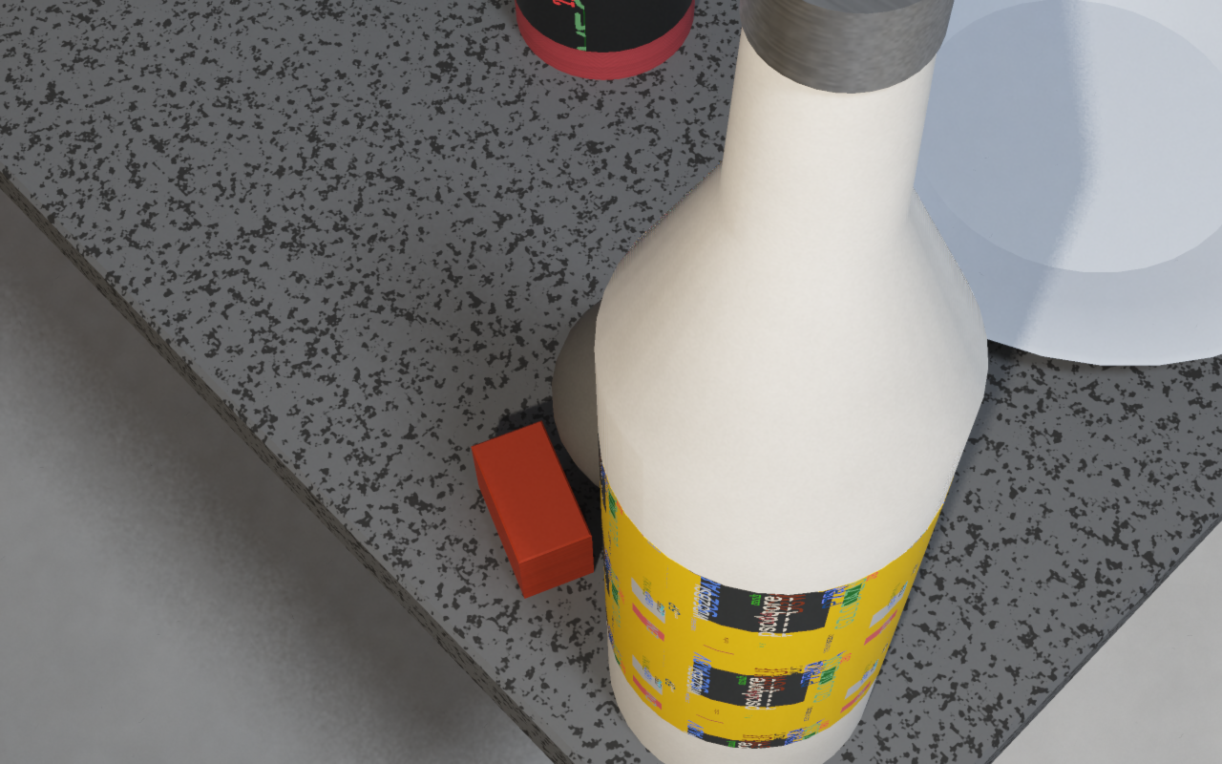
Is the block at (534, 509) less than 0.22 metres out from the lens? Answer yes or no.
no
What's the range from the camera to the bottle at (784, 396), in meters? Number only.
0.300
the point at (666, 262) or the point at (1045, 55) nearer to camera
point at (666, 262)
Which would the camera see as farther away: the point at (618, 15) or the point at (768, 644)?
point at (618, 15)
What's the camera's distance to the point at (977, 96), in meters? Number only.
0.588
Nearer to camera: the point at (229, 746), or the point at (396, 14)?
point at (396, 14)
